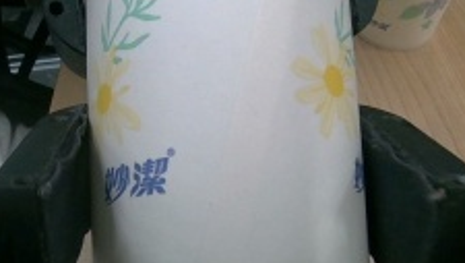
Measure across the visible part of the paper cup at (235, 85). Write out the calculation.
Actual span ≈ 6.0 cm
Opposite edges: (87, 93), (357, 80)
Span in the image = √((357 − 87)² + (93 − 80)²) = 270 px
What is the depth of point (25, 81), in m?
0.347
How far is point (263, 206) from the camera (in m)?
0.085
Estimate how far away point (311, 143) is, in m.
0.089
